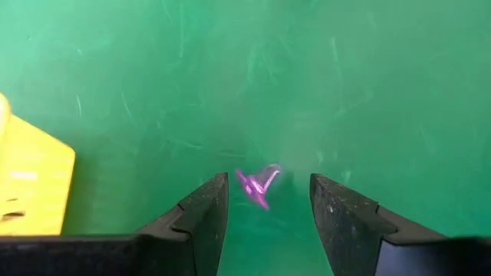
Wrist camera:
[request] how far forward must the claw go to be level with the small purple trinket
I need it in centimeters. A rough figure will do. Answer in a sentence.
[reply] The forward distance from the fingertips along the gripper's axis to the small purple trinket is 2cm.
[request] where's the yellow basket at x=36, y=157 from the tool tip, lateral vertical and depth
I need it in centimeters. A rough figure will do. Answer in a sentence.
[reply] To land the fingertips on the yellow basket, translate the gripper 9cm to the left, 2cm up and 1cm back.
